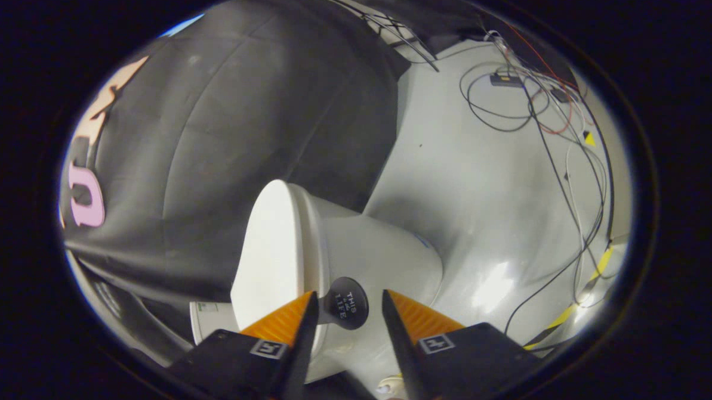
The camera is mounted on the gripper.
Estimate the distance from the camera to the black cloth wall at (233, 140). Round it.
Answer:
About 33 cm.
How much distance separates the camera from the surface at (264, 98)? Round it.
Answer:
About 32 cm.
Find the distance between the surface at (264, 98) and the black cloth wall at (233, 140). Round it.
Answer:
About 12 cm.
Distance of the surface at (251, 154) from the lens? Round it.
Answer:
About 37 cm.
